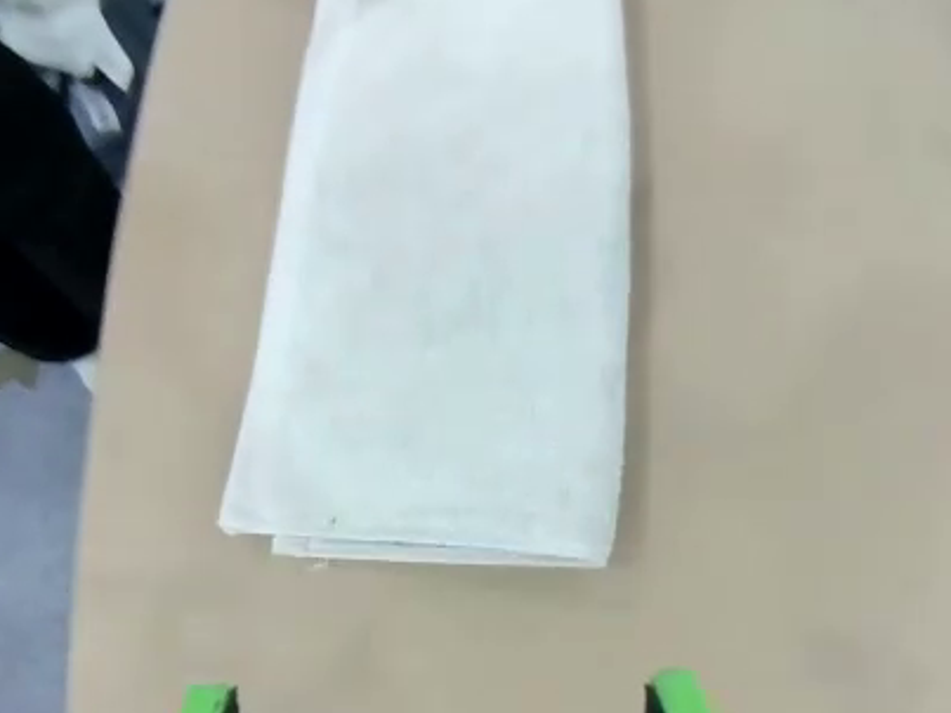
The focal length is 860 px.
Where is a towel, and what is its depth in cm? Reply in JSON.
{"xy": [433, 416], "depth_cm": 38.3}
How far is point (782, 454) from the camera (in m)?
0.36
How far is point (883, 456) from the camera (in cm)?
34.8
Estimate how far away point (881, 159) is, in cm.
37.3
